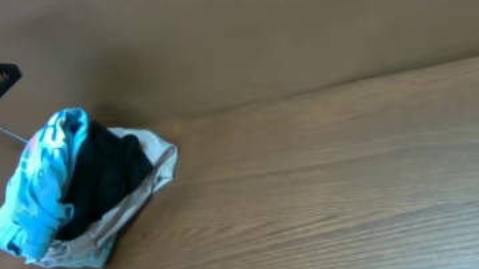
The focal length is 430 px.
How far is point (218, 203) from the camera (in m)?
0.765
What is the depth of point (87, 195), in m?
0.729
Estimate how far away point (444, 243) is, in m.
0.584
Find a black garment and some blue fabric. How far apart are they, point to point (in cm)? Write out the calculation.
Black garment: pixel (112, 163), depth ≈ 75.8 cm
Blue fabric: pixel (32, 215), depth ≈ 68.3 cm
Offset across the image ≈ 12.5 cm
Depth offset = 75.8 - 68.3 = 7.5 cm
Total distance = sqrt(offset across the image^2 + depth offset^2) = sqrt(12.5^2 + 7.5^2) = 14.6 cm
